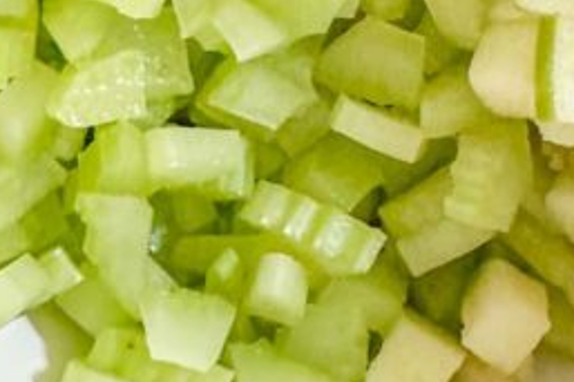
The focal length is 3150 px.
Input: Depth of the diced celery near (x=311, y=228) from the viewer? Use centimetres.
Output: I'd estimate 31.2 cm.
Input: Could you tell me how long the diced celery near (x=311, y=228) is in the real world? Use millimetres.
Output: It's 14 mm long.
